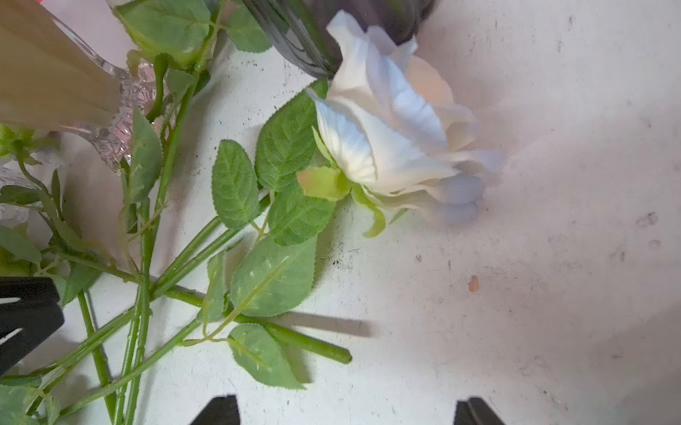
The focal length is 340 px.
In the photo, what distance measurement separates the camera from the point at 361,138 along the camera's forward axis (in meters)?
0.118

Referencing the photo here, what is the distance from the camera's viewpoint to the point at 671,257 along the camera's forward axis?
0.369ft

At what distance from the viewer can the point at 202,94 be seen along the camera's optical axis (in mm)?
271

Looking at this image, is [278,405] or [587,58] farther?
[278,405]

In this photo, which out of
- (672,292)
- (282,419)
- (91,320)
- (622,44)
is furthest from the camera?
(91,320)

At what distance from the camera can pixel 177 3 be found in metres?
0.220

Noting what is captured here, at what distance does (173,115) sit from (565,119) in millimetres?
259

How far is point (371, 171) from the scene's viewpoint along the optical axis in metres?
0.129

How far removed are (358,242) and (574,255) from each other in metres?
0.096

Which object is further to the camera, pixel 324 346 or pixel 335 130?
pixel 324 346

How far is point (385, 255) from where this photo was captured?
167mm

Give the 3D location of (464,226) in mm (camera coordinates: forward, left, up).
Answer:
(150, -57, -6)

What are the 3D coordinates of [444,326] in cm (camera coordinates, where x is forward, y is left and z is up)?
(14.7, -4.7, -4.8)

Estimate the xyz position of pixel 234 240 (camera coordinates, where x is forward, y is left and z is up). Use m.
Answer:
(0.221, 0.069, -0.017)

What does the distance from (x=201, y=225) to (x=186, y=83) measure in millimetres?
90

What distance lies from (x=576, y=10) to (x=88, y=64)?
293mm

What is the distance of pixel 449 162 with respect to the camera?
0.125 m

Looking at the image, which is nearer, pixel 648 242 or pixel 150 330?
pixel 648 242

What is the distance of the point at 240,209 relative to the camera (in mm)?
186

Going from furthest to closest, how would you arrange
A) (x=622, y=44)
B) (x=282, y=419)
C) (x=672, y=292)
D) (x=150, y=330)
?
(x=150, y=330), (x=282, y=419), (x=622, y=44), (x=672, y=292)

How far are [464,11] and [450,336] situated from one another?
0.489 ft

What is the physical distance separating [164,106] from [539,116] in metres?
0.232

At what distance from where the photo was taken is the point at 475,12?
168 millimetres
